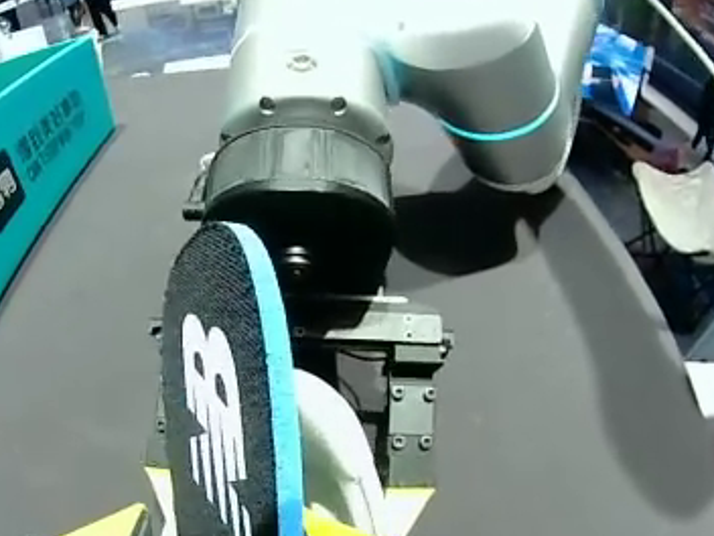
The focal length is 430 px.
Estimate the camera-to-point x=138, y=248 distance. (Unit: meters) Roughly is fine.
0.32 metres
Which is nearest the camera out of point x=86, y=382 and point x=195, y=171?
Point x=86, y=382
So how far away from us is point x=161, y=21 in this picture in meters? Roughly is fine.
4.31 metres
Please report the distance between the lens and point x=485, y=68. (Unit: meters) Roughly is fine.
0.22 metres
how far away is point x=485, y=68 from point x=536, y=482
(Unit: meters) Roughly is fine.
0.23 metres
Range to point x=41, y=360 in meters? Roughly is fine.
0.23 metres
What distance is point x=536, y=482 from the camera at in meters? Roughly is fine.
0.22 metres
